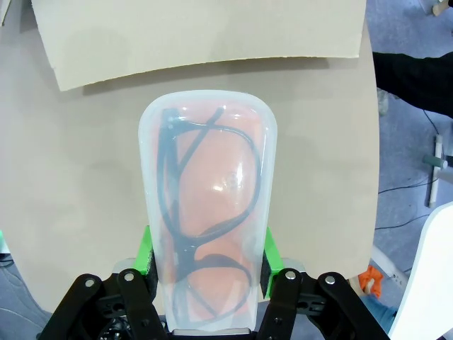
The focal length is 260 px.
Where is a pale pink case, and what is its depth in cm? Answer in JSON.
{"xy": [207, 178], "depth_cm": 10.7}
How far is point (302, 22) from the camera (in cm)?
21.5
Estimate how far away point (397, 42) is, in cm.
113.7
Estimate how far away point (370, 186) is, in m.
0.333
